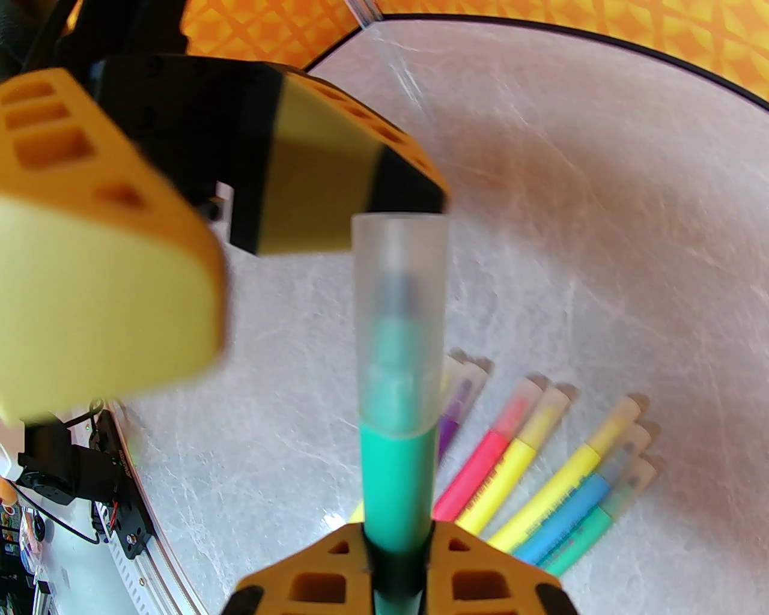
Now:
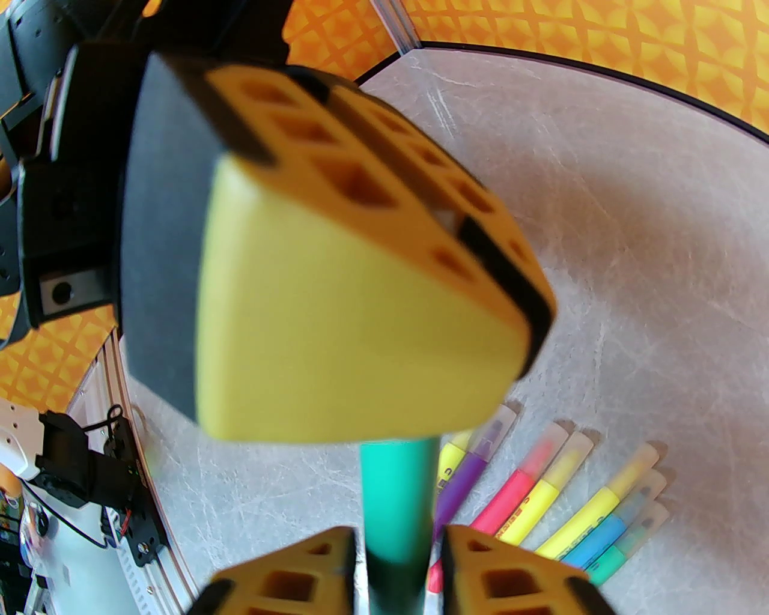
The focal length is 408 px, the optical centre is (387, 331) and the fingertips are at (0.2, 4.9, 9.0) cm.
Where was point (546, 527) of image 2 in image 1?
[525, 489]
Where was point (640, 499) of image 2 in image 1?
[624, 457]
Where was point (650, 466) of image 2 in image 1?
[632, 421]
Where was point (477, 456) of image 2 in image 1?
[448, 418]
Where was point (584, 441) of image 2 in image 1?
[560, 397]
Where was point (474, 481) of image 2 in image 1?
[446, 445]
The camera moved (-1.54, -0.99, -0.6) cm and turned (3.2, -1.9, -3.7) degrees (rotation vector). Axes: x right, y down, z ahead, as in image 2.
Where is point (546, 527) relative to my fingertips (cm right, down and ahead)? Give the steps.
Same point in image 1: (525, 489)
Lens distortion: too large to triangulate
Depth by eye: about 20.6 cm
Right of the camera: about 9.5 cm
Down from the camera: about 11.6 cm
From the fingertips = (right, down, depth) - fingertips = (9.5, 11.6, 20.6) - (0.2, 4.9, 9.0) = (9.3, 6.7, 11.6) cm
Would closing now pinch that exact spot? no
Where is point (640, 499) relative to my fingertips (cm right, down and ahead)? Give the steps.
Same point in image 1: (624, 457)
Lens distortion: small
With the camera's turn undone = (624, 457) rotated by (-3.2, 1.9, 3.7) degrees = (638, 501)
Shift in x = 638 - 640 = -2 px, too small to triangulate
Depth by eye: about 17.9 cm
Right of the camera: about 14.4 cm
Down from the camera: about 9.6 cm
From the fingertips = (right, down, depth) - fingertips = (14.4, 9.6, 17.9) - (0.2, 4.9, 9.0) = (14.2, 4.7, 8.9) cm
Would closing now pinch that exact spot? no
